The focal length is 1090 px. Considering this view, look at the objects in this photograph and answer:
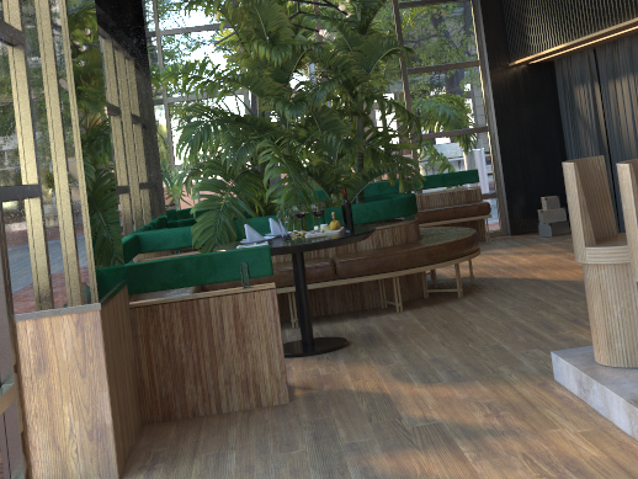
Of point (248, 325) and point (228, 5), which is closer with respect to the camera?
point (248, 325)

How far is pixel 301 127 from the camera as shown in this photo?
31.1 feet

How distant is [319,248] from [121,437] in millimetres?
2203

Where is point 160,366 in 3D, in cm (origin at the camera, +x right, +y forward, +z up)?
(-84, 598, -66)

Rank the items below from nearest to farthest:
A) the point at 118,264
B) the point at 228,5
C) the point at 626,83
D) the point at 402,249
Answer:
the point at 118,264 → the point at 402,249 → the point at 228,5 → the point at 626,83

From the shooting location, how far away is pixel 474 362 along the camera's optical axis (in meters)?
6.42

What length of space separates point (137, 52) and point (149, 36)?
410mm

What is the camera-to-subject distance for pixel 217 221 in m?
9.28

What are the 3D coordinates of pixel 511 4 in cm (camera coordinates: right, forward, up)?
(226, 1254, 275)

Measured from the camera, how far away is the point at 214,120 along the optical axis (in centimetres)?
913

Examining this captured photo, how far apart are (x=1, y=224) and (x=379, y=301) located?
4457 mm

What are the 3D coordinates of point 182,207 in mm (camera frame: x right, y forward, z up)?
(-1618, 13137, 392)

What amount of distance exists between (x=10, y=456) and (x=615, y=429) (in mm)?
2580

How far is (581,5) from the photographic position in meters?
10.1

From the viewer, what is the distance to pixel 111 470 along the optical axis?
499cm

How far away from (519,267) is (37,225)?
6.17 metres

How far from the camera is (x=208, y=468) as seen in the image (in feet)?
16.4

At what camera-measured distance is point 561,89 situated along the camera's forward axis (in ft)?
41.8

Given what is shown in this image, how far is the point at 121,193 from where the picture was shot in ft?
29.1

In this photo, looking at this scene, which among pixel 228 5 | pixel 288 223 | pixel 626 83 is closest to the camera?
pixel 288 223

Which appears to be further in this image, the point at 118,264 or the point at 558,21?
the point at 558,21

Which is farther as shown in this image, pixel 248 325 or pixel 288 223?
pixel 288 223

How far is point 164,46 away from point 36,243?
8420 mm
